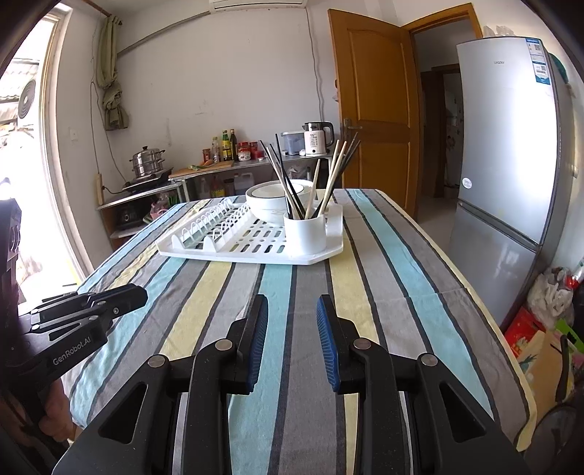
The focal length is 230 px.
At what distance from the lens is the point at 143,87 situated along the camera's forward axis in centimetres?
124.7

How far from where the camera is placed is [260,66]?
1403 mm

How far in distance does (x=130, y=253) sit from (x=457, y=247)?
4.159 feet

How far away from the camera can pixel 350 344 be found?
0.079 metres

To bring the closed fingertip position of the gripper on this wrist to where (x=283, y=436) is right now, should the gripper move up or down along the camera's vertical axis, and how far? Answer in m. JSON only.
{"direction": "down", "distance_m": 0.120}

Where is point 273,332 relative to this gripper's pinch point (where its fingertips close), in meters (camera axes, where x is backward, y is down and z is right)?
(-0.113, 0.062, -0.020)

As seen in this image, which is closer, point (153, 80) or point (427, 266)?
point (427, 266)

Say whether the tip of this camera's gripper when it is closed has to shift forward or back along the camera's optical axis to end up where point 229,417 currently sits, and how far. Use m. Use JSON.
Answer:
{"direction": "forward", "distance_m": 0.022}

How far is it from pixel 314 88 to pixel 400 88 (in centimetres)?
73.6

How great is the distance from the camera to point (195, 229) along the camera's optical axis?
46.2 cm

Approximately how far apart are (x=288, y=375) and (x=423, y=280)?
0.770 ft

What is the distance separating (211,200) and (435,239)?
75.28 inches

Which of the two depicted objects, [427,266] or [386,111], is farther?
[386,111]

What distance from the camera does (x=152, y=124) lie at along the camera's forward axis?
4.709 ft

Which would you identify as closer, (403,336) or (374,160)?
(403,336)

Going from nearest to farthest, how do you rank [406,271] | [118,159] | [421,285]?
[421,285], [406,271], [118,159]

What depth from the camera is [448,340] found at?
0.631ft

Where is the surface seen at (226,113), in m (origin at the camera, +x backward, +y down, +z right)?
(-1.546, -1.064, -0.514)

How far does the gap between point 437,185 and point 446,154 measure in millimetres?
549

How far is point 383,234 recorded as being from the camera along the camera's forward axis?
1.391ft

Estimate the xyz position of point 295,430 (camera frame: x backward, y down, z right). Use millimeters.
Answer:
(-139, 153, 5)

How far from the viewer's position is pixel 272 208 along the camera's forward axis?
433mm

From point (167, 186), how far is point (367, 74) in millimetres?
1633

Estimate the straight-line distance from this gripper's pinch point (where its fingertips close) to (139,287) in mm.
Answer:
136

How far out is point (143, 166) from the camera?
129.8 cm

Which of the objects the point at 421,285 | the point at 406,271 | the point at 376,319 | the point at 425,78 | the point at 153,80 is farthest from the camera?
the point at 425,78

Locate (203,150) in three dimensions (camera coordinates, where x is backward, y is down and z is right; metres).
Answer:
(-1.619, -0.770, -0.707)
